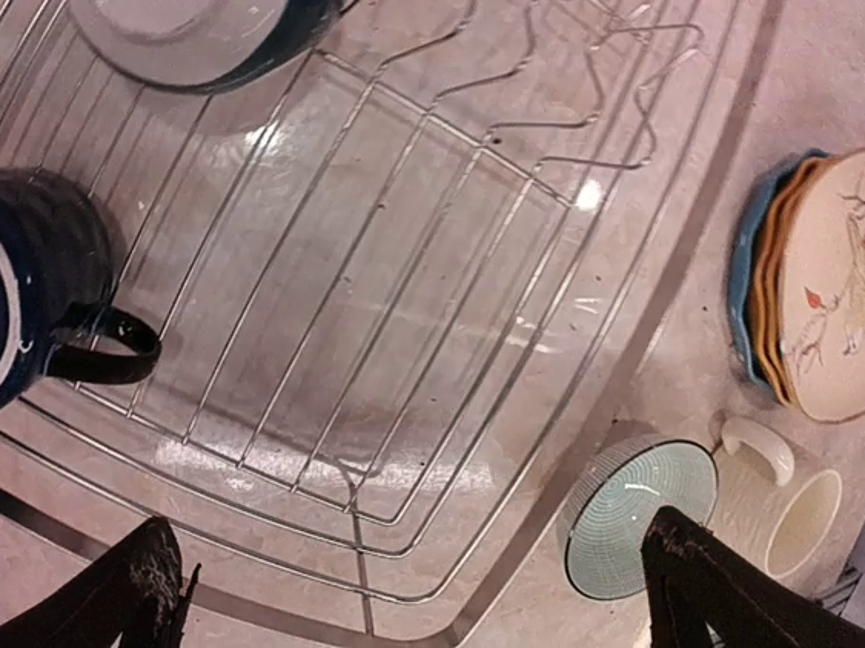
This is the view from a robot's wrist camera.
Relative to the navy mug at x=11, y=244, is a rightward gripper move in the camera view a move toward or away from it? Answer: away from
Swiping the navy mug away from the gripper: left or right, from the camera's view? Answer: left
